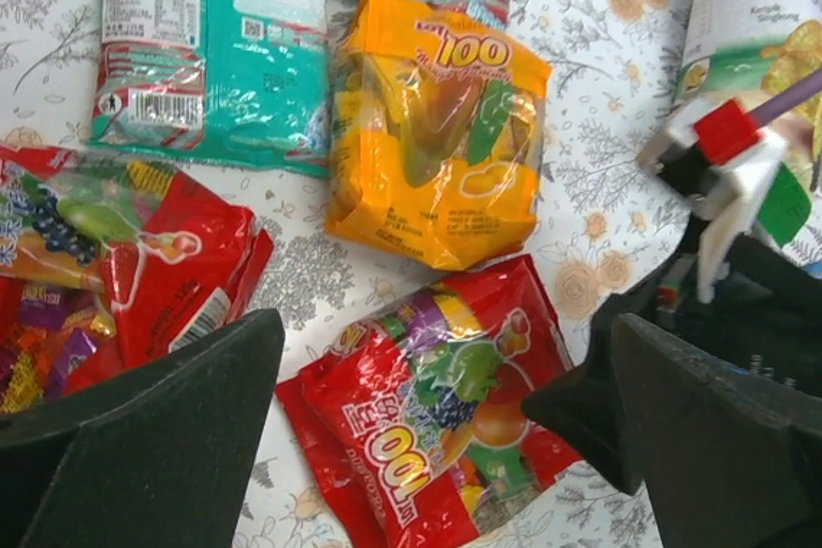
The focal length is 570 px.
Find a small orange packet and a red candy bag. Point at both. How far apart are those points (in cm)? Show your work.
Small orange packet: at (437, 94), depth ≈ 34.3 cm
Red candy bag: at (421, 385), depth ≈ 31.4 cm
Offset in the image plane ≈ 17.0 cm
Depth offset = 34.3 − 31.4 = 2.9 cm
Straight-line distance = √(offset in the image plane² + depth offset²) = √(17.0² + 2.9²) = 17.2 cm
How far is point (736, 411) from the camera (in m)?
0.085
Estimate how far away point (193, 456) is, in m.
0.100
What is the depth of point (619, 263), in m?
0.455
